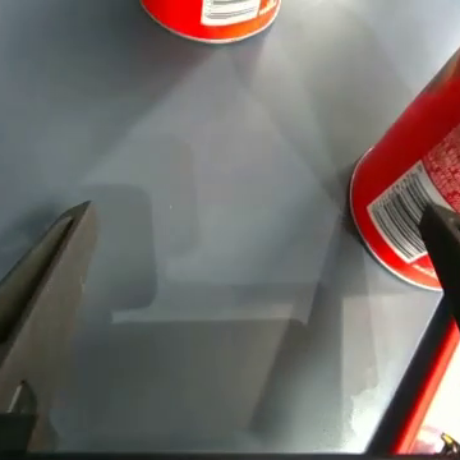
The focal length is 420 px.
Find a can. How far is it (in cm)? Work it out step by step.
Pixel: (212, 21)
Edge pixels: (156, 21), (272, 21)
Span in pixels = 272 - 156 = 116 px
True span ≈ 5.1 cm
Distance from the camera = focal length · true span / span in pixels = 420 · 5.1 / 116 = 18.5 cm
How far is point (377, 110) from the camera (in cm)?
18.2
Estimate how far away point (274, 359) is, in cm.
14.0
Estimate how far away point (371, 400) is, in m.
0.140
